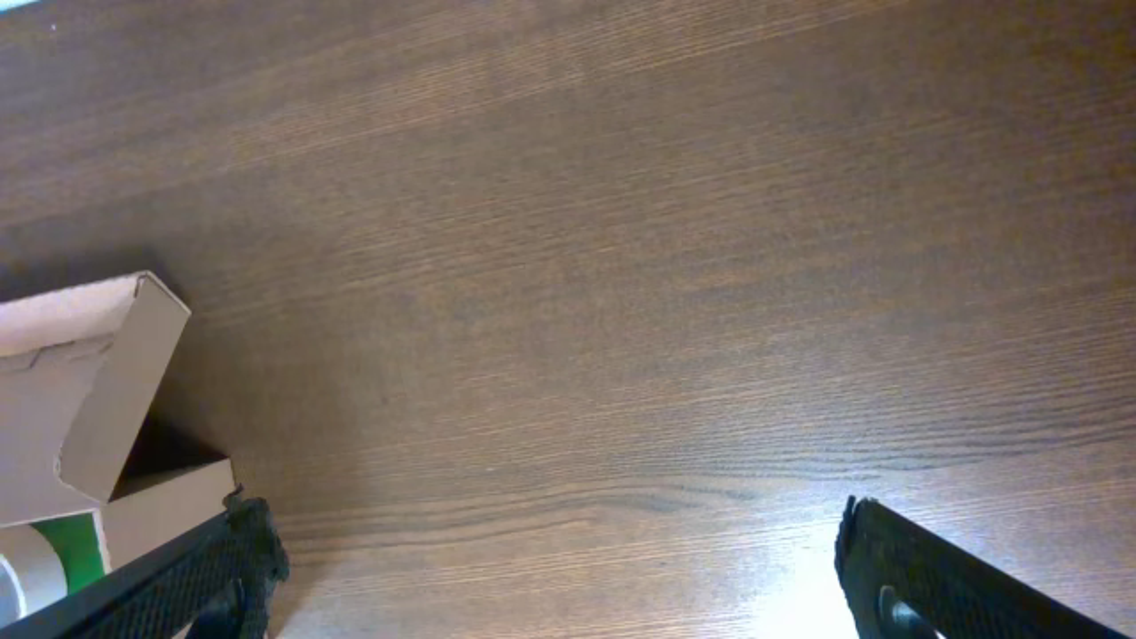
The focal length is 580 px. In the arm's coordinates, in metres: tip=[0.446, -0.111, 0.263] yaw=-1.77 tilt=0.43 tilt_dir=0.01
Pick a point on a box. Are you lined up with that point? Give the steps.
Box: at (89, 336)
Going straight down, the gripper lands at: (605, 370)
Offset right in the image ≈ -0.352 m
Offset up in the image ≈ 0.019 m
Image right, in the arm's axes = (cos(yaw), sin(yaw)) = (cos(-1.77), sin(-1.77)) = (-0.198, -0.980)
Image up, in the arm's axes = (-sin(yaw), cos(yaw)) = (0.980, -0.198)
Move = offset right * image right + offset up * image up = -0.352 * (-0.198, -0.980) + 0.019 * (0.980, -0.198) = (0.088, 0.341) m
New position = tip + move = (0.446, -0.111) + (0.088, 0.341) = (0.534, 0.230) m
Distance to move = sqrt(0.088^2 + 0.341^2) = 0.352 m
Lined up (within 0.02 m)? 0.352 >= 0.02, so no
